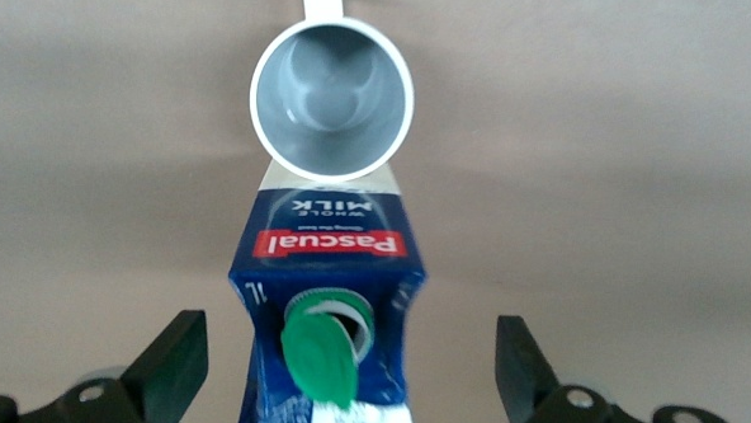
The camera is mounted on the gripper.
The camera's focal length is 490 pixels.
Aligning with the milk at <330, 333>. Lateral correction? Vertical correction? 0.6 centimeters left, then 0.7 centimeters up
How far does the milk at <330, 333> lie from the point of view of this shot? approximately 15.5 centimeters
